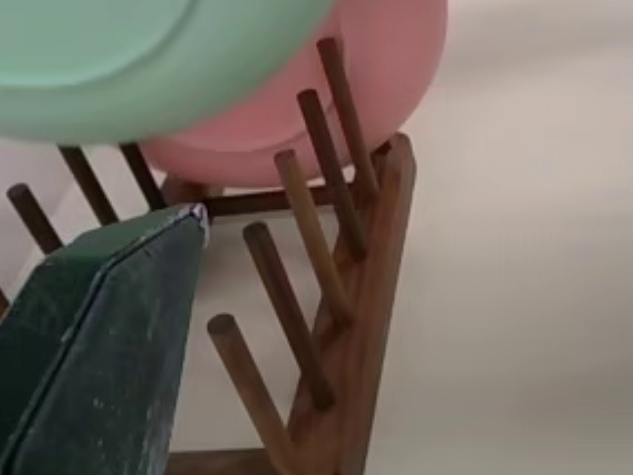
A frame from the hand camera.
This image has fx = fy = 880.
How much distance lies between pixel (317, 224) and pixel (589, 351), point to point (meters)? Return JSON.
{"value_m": 0.111}

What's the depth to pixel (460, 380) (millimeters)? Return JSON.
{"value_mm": 326}

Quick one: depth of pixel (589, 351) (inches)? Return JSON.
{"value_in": 12.5}

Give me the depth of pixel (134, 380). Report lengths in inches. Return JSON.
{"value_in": 3.3}

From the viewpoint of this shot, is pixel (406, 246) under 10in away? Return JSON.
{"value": false}

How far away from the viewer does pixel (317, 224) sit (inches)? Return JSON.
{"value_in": 12.7}

